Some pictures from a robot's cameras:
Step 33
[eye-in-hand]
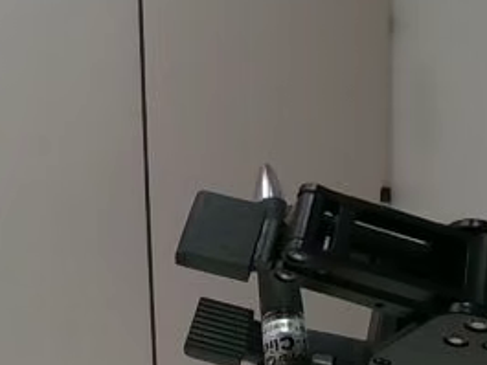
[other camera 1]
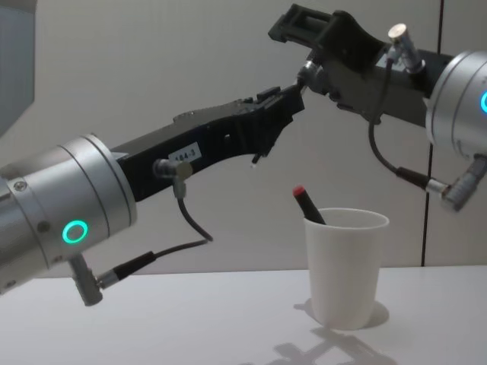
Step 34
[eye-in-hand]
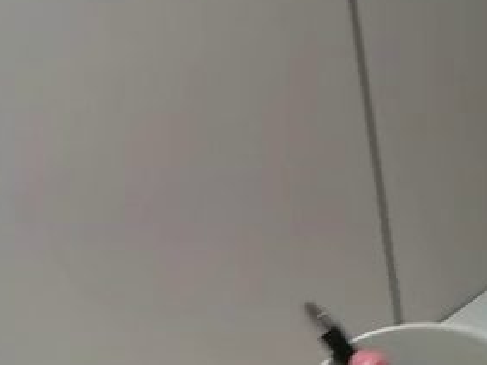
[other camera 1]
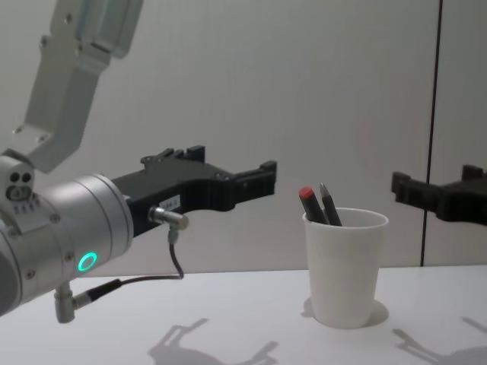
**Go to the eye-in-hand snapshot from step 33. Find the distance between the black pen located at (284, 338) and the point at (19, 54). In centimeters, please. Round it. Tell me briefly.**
Approximately 31 centimetres.

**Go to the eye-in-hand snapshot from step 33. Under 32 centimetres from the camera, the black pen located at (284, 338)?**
Yep

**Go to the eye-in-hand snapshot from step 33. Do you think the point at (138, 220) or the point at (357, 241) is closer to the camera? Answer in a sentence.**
The point at (357, 241) is closer.

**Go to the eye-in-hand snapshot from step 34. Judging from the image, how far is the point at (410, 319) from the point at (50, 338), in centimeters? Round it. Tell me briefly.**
Looks like 30 centimetres.

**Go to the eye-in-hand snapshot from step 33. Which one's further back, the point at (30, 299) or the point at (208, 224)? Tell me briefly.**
The point at (30, 299).

